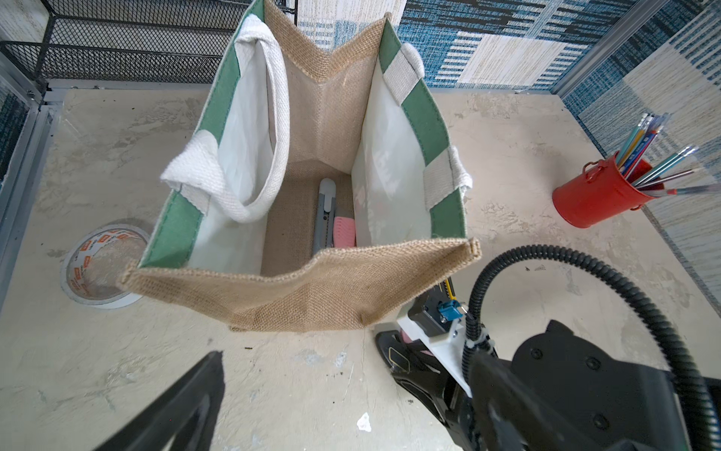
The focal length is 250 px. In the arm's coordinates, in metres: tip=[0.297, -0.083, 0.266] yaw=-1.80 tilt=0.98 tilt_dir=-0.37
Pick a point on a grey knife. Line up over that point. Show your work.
Grey knife: pixel (325, 211)
Where the gripper would land: (308, 365)
Offset right in the picture ≈ 0.011 m
Offset up in the picture ≈ 0.196 m
Picture right, in the arm's axes = (cos(yaw), sin(yaw)) = (cos(-1.80), sin(-1.80)) = (-0.227, -0.974)
Picture up, in the arm's axes = (-sin(yaw), cos(yaw)) = (0.974, -0.227)
Move = offset right · picture right + offset up · picture up = 0.011 · (-0.227, -0.974) + 0.196 · (0.974, -0.227) = (0.188, -0.055) m
Goal = tip + move = (0.297, -0.083) + (0.188, -0.055) = (0.485, -0.138) m
Distance to move = √(0.188² + (-0.055)²) = 0.196 m
Lined up already (within 0.02 m)? 0.196 ≥ 0.02, so no
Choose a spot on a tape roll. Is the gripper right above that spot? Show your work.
Tape roll: pixel (101, 265)
Where the gripper would land: (308, 365)
Offset right in the picture ≈ -0.261 m
Offset up in the picture ≈ 0.101 m
Picture right, in the arm's axes = (cos(yaw), sin(yaw)) = (cos(-1.80), sin(-1.80)) = (-0.227, -0.974)
Picture up, in the arm's axes = (-sin(yaw), cos(yaw)) = (0.974, -0.227)
Move = offset right · picture right + offset up · picture up = -0.261 · (-0.227, -0.974) + 0.101 · (0.974, -0.227) = (0.158, 0.231) m
Goal = tip + move = (0.297, -0.083) + (0.158, 0.231) = (0.455, 0.148) m
Distance to move = √(0.158² + 0.231²) = 0.280 m
Lined up (within 0.02 m)? 0.280 ≥ 0.02, so no
